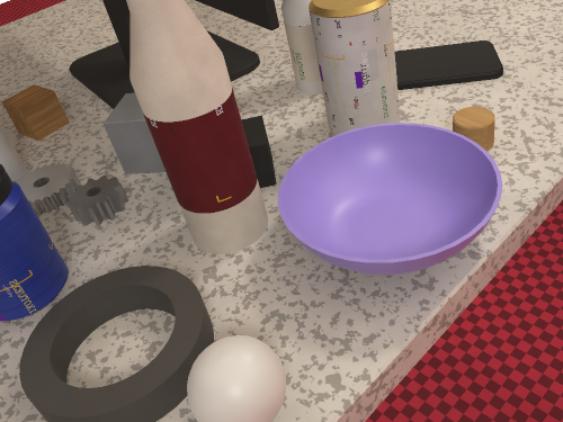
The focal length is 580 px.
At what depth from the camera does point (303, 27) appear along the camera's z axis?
0.547m

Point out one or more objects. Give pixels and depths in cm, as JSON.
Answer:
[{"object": "cylinder", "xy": [475, 125], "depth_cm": 45.0}]

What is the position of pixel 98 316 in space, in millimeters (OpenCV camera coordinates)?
(-121, 70, 400)

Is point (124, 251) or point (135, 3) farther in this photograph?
point (124, 251)

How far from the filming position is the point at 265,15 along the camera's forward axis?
0.438 metres

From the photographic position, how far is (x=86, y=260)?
0.460 m

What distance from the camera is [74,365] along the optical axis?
38.2 cm

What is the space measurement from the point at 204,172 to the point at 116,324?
0.118 metres

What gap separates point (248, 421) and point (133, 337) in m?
0.129

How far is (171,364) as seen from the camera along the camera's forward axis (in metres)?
0.336

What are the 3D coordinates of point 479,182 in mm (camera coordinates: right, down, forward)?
(138, -20, 397)

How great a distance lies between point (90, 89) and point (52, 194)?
22.1 cm

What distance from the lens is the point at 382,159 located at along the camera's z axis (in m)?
0.451

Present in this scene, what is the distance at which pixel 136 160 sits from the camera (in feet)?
1.738

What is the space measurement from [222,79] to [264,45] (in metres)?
0.368

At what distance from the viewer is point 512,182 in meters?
0.431
